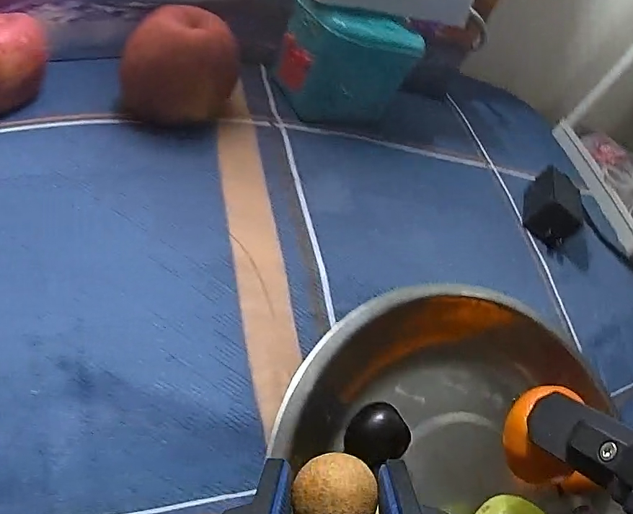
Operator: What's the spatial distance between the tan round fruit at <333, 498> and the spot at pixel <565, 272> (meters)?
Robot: 0.316 meters
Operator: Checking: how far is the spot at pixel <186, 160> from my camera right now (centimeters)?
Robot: 25.0 centimeters
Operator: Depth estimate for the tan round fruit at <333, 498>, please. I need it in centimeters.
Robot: 10.3 centimeters
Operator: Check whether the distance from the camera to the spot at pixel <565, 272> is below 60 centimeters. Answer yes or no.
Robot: Yes
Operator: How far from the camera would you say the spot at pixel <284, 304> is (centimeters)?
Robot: 21.5 centimeters
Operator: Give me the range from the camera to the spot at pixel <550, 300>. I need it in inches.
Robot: 12.0 inches
